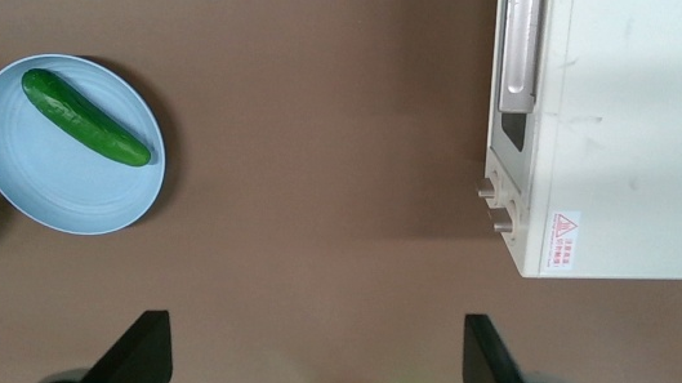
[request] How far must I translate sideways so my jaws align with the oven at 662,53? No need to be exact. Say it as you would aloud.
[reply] Right by twenty-three centimetres.
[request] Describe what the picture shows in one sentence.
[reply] Seen from above, a green cucumber lies on a light blue plate at the left of a brown surface, with a white toaster oven at the right and two dark gripper fingers at the bottom edge.
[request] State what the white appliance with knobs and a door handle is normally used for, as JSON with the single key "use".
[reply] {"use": "heating or cooking food"}
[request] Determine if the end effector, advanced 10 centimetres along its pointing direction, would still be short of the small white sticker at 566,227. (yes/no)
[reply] Yes.
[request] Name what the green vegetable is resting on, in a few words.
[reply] a light blue plate
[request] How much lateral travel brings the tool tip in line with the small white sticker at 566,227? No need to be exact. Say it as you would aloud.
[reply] Right by eighteen centimetres.
